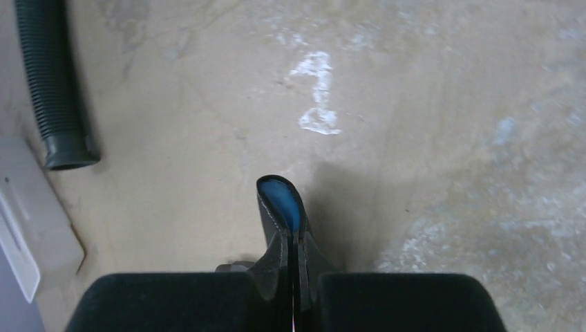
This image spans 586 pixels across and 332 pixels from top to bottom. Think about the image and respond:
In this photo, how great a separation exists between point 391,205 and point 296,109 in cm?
9.7

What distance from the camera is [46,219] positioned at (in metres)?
0.45

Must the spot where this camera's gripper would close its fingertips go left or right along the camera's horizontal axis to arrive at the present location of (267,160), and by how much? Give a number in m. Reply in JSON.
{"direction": "left", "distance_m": 0.023}

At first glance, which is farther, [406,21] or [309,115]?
[309,115]

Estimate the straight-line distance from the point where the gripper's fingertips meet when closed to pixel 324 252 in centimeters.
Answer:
9.5

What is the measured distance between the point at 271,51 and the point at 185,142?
0.13 m

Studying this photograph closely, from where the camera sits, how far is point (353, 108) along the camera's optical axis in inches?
7.94

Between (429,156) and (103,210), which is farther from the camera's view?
(103,210)

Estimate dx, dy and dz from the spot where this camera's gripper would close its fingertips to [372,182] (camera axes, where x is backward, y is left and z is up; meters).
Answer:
(-0.055, -0.052, 0.018)

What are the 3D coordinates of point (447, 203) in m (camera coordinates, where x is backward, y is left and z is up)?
(-0.181, -0.090, -0.020)

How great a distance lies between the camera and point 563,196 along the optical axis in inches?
5.98

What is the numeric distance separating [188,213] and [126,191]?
11.4 cm

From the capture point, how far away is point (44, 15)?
1.155 ft

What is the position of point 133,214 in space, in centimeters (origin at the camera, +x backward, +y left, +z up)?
(-36.8, 20.4, -5.5)

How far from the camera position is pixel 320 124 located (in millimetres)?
216

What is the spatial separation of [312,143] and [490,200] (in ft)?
0.39

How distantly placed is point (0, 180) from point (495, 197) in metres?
0.62

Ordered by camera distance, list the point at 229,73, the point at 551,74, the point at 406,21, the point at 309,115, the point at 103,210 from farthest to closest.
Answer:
the point at 103,210 > the point at 229,73 > the point at 309,115 > the point at 406,21 > the point at 551,74

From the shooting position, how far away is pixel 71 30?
37.2 centimetres

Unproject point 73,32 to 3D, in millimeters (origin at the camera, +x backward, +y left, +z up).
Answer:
(-370, 281, 172)

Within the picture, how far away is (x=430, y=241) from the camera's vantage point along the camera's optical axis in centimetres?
19.0

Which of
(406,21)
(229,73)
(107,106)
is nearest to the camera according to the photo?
(406,21)

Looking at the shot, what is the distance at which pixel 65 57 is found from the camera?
0.37 meters

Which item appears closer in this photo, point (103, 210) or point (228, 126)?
point (228, 126)

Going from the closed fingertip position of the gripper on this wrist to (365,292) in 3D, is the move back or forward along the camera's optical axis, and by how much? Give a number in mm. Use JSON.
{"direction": "back", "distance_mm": 116}

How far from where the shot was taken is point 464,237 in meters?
0.18

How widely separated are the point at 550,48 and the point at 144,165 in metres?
0.36
